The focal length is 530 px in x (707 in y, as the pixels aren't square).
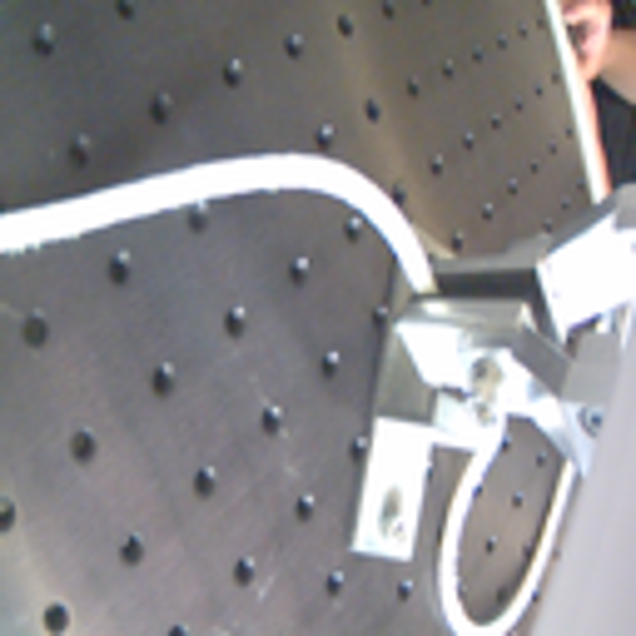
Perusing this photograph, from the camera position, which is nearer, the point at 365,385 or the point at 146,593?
the point at 146,593

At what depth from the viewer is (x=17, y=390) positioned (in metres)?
0.112

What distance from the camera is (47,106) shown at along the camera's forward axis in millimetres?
116

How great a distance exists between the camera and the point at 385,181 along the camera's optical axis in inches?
7.17

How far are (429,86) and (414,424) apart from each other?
0.336 ft

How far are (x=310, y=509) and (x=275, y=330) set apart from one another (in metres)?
0.044

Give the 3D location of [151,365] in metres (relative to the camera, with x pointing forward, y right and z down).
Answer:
(0.132, -0.042, 0.008)

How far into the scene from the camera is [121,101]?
128 millimetres

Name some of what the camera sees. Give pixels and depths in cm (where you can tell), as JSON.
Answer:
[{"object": "cable", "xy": [226, 176]}, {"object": "fixture", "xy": [404, 464], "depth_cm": 18.0}]

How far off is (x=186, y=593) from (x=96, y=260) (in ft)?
0.233

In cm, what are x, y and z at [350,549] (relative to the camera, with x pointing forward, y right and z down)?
(17.0, 1.2, 5.7)

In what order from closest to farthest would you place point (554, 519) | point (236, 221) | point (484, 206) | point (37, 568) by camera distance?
point (37, 568), point (236, 221), point (484, 206), point (554, 519)

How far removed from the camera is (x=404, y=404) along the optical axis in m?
0.166

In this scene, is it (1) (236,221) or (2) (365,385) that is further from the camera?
(2) (365,385)

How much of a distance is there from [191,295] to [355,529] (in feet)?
0.260

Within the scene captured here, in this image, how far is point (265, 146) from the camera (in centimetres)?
15.3

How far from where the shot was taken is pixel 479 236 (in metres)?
0.214

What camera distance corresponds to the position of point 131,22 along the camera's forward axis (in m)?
0.129
